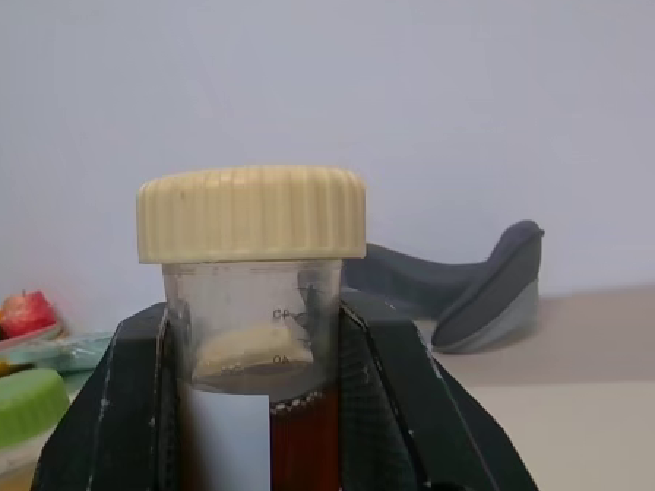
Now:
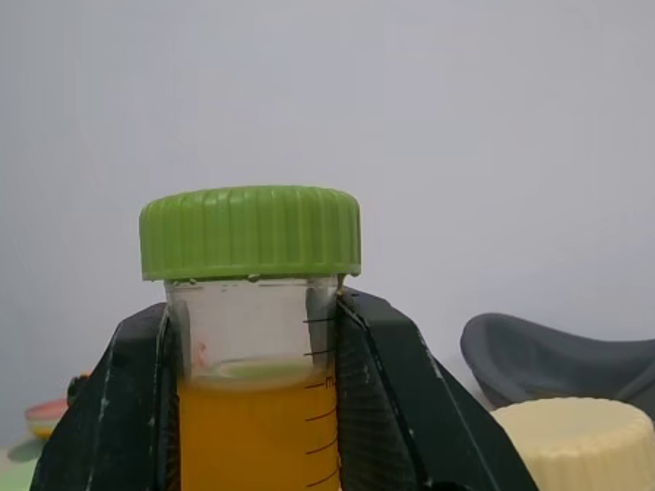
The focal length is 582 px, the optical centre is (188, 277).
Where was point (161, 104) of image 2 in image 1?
[36, 34]
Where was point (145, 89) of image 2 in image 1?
[18, 18]
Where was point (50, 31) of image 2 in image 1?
out of view
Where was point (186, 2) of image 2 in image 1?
out of view
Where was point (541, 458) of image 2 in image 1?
hidden
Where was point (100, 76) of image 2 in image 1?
out of view
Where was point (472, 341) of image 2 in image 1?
hidden
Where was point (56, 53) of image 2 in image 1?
out of view
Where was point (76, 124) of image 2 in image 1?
out of view
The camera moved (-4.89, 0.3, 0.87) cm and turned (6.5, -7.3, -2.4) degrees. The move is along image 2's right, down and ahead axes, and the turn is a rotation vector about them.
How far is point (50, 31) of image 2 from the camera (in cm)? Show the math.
In image 1: out of view, so can't triangulate
Estimated depth ≈ 83.0 cm
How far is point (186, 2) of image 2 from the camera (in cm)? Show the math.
In image 1: out of view, so can't triangulate
Estimated depth ≈ 74.9 cm
